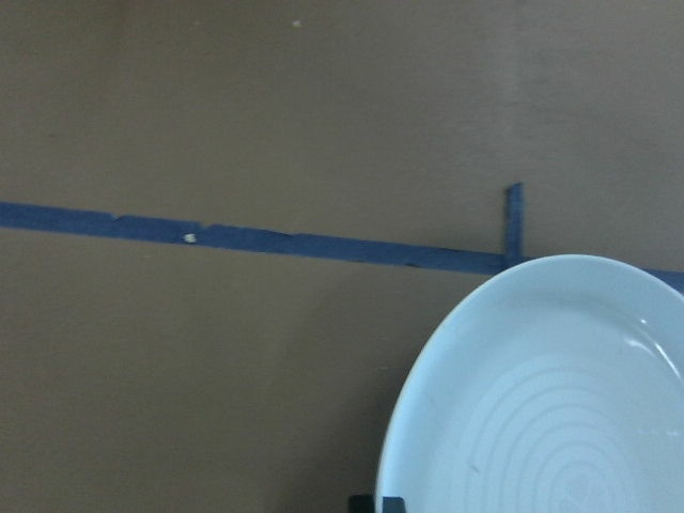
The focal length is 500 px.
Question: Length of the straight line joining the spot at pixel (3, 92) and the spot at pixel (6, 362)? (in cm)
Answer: 10.7 cm

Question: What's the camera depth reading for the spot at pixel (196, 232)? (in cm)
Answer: 19.8 cm

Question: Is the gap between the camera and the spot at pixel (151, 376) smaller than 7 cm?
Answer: Nope

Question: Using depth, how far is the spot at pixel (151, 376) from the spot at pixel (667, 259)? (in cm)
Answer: 24.1 cm

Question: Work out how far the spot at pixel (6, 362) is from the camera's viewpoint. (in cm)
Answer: 17.4 cm

